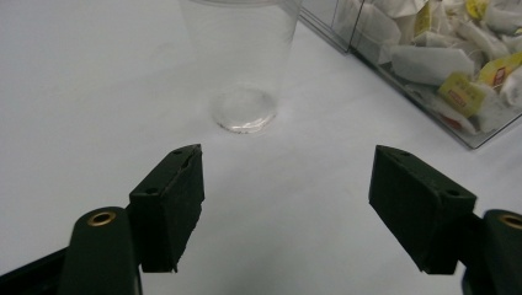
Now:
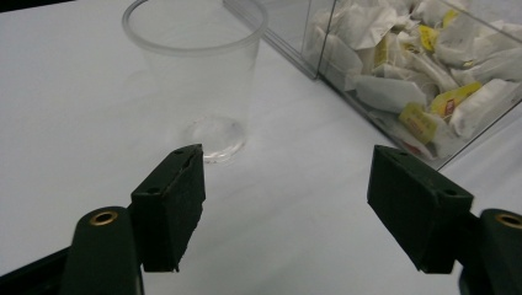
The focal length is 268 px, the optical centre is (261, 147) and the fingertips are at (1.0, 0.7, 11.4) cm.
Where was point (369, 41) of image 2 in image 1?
[411, 7]
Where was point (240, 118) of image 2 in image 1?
[271, 90]
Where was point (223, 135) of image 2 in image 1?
[254, 107]
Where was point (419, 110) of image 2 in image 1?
[464, 79]
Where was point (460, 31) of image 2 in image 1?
out of view
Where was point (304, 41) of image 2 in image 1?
[336, 13]
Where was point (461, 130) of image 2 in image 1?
[513, 100]
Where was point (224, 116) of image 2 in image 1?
[255, 87]
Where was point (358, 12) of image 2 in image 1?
out of view
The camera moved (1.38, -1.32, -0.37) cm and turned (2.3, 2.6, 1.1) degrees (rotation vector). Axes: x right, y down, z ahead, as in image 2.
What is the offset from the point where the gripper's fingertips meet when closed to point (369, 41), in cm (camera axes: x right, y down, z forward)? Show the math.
Match in image 1: (411, 7)
Lens distortion: small
With the camera's turn undone = (411, 7) rotated by (-2.3, -2.6, -1.1) degrees = (390, 21)
Disparity in x = 390 − 369 = 21 px
Pixels from centre = 390 − 261 = 129 px
Depth = (focal length × move right − pixels from centre × move ahead) / disparity = (268 × 1.38 − 129 × (-0.37)) / 21 = (369.84 − (-47.73)) / 21 = 417.57 / 21 = 19.9 cm
Right of the camera ≈ 8.1 cm
Down from the camera ≈ -8.0 cm
Offset = (right, down, depth) − fingertips = (8.1, -8.0, 19.9) − (1.0, 0.7, 11.4) = (7.1, -8.7, 8.5) cm
Between the fingers? no
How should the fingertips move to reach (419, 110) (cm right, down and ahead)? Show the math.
Match in image 1: (464, 79)
Lens distortion: small
With the camera's turn undone = (464, 79) rotated by (-2.3, -2.6, -1.1) degrees = (443, 89)
Disparity in x = 443 − 419 = 24 px
Pixels from centre = 443 − 261 = 182 px
Depth = (focal length × move right − pixels from centre × move ahead) / disparity = (268 × 1.38 − 182 × (-0.37)) / 24 = (369.84 − (-67.34)) / 24 = 437.18 / 24 = 18.2 cm
Right of the camera = (x − centre x) × depth / focal length = (419 − 261) × 18.2 / 268 = 10.7 cm
Down from the camera = (y − centre y) × depth / focal length = (110 − 147) × 18.2 / 268 = -2.5 cm
Offset = (right, down, depth) − fingertips = (10.7, -2.5, 18.2) − (1.0, 0.7, 11.4) = (9.7, -3.2, 6.8) cm
Between the fingers? no
